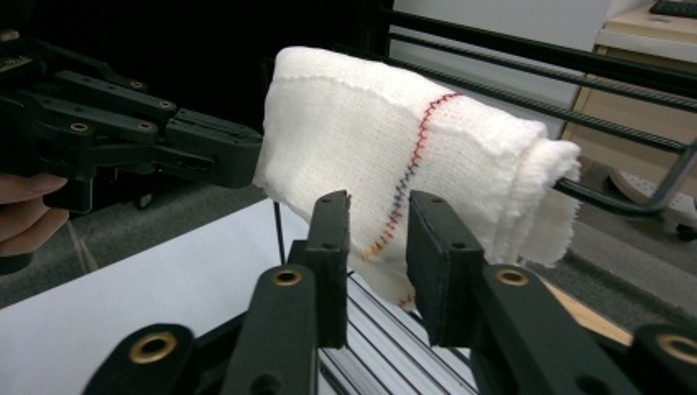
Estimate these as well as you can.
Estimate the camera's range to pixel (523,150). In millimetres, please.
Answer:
About 108 mm.
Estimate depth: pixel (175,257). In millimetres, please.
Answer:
About 431 mm.
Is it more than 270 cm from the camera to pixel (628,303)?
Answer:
No.
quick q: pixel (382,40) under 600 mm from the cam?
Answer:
No.
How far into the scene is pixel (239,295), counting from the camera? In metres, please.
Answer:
About 0.391 m.
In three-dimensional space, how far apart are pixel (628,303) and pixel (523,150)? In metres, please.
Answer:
About 1.380 m.
